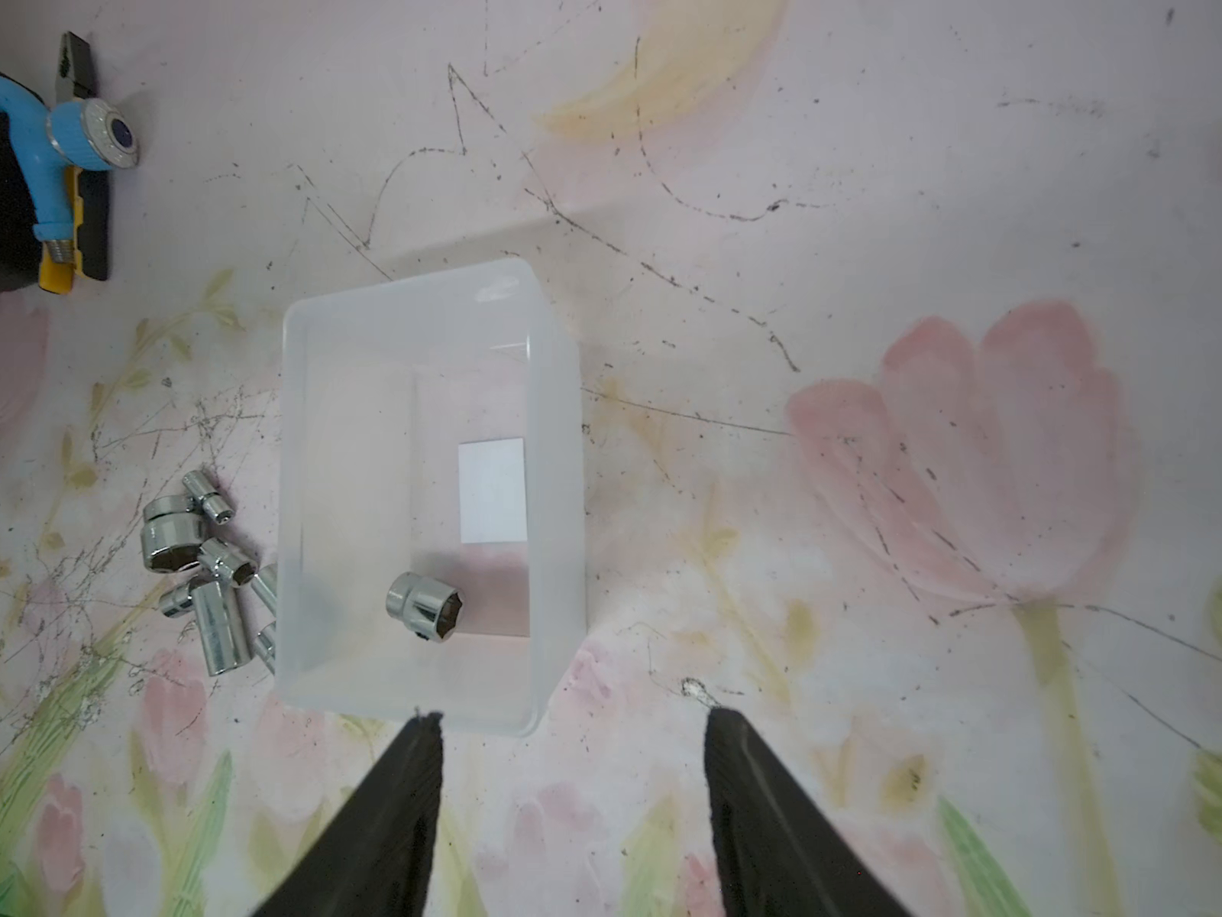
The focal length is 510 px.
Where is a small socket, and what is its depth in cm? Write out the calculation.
Pixel: (425, 603)
Edge pixels: (388, 591), (457, 620)
Apparent span = √((457 − 388)² + (620 − 591)²) = 75 px
Physical span ≈ 3.5 cm
Distance = focal length × physical span ÷ apparent span = 510 × 3.5 ÷ 75 = 23.8 cm
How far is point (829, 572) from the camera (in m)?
0.198
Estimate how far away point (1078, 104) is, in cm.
18.2
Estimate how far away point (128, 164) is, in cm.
34.9
